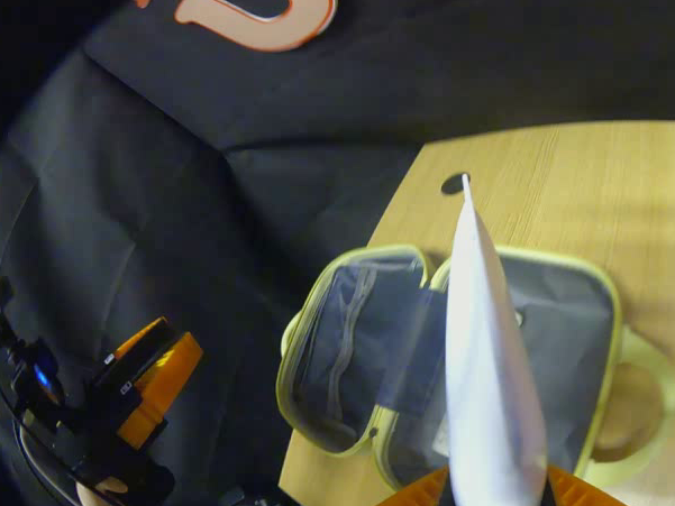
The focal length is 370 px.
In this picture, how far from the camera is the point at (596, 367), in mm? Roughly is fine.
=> 222 mm
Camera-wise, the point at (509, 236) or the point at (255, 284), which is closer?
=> the point at (509, 236)
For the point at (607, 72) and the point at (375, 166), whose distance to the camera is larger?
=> the point at (375, 166)
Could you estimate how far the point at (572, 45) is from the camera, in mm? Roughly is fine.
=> 301 mm
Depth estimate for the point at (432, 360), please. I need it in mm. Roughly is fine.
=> 359 mm
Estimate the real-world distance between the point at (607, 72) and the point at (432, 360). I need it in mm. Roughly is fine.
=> 466 mm
